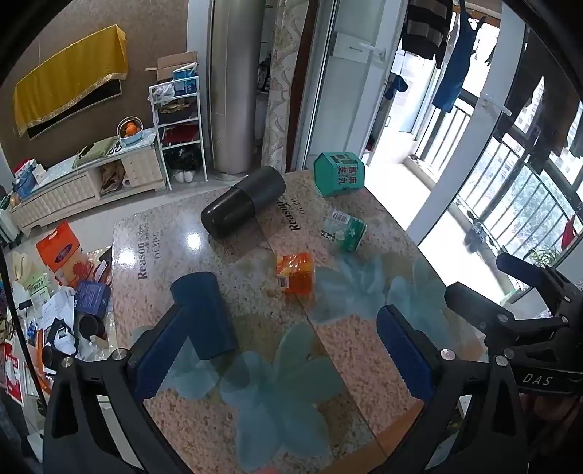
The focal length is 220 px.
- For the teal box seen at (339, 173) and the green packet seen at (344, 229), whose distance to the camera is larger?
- the teal box
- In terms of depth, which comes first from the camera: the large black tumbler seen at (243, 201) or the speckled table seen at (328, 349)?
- the speckled table
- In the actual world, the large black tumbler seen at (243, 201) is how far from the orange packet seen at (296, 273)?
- 17.0 centimetres
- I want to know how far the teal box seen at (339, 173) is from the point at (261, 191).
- 17.8 centimetres
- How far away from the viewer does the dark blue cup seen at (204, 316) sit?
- 27.1 centimetres
